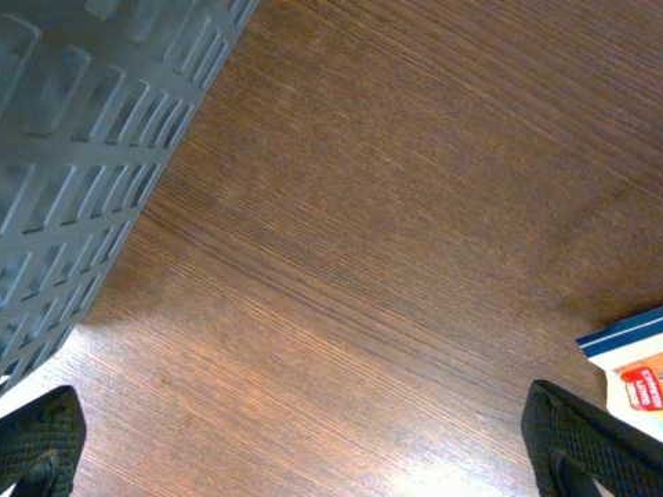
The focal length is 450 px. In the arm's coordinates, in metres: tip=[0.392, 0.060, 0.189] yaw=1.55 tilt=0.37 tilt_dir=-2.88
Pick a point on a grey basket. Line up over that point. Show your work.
Grey basket: at (33, 95)
Going straight down, the gripper lands at: (337, 270)
Gap right in the picture: about -0.073 m
Gap up in the picture: about 0.070 m
Picture right, in the arm's axes = (cos(yaw), sin(yaw)) = (cos(1.55), sin(1.55)) = (0.021, 1.000)
Picture up, in the arm's axes = (-sin(yaw), cos(yaw)) = (-1.000, 0.021)
Move = gap right * picture right + gap up * picture up = -0.073 * (0.021, 1.000) + 0.070 * (-1.000, 0.021) = (-0.072, -0.072) m
New position = tip + move = (0.392, 0.060) + (-0.072, -0.072) = (0.320, -0.012) m
Length of the move = sqrt((-0.072)^2 + (-0.072)^2) = 0.102 m
Lined up to begin with (within 0.02 m)? 0.102 >= 0.02, so no
